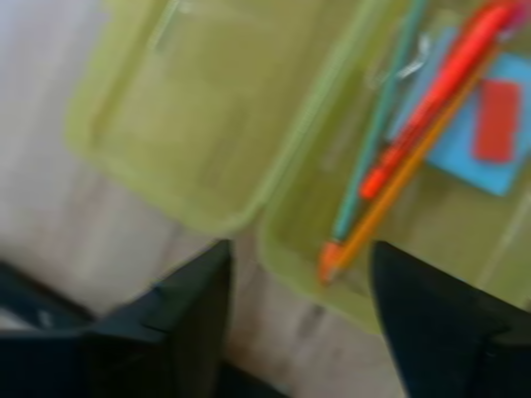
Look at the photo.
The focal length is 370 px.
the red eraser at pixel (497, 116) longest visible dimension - 0.05 meters
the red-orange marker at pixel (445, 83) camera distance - 0.22 meters
